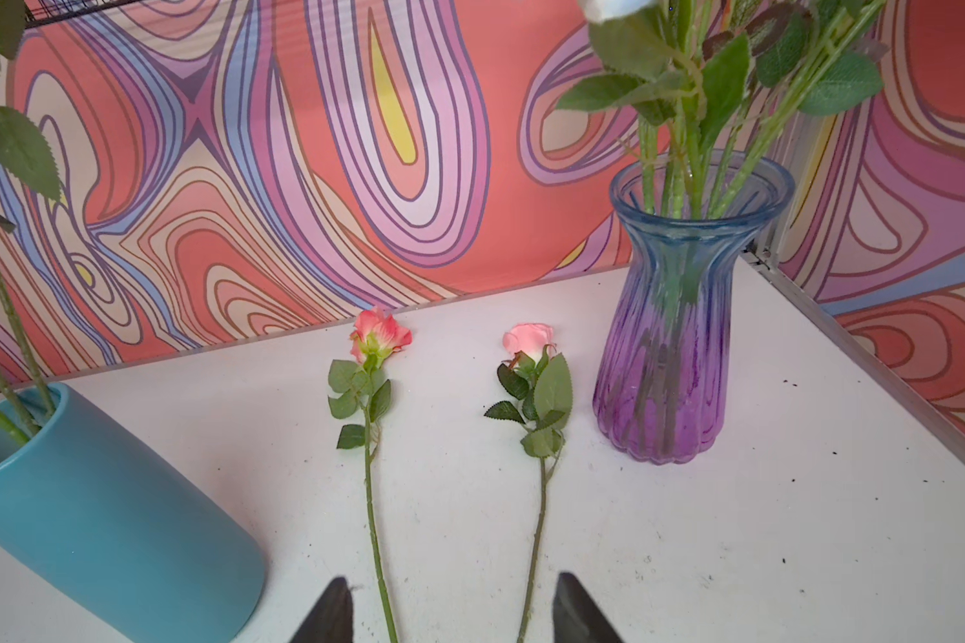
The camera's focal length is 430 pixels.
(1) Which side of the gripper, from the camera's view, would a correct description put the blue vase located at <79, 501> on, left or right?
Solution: Left
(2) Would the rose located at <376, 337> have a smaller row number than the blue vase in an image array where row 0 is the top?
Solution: Yes
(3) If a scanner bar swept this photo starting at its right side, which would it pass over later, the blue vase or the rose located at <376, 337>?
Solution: The blue vase
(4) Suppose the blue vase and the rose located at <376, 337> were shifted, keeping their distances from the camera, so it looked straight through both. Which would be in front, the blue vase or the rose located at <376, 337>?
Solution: The blue vase
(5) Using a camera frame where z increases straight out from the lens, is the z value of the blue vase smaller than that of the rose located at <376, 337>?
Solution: Yes
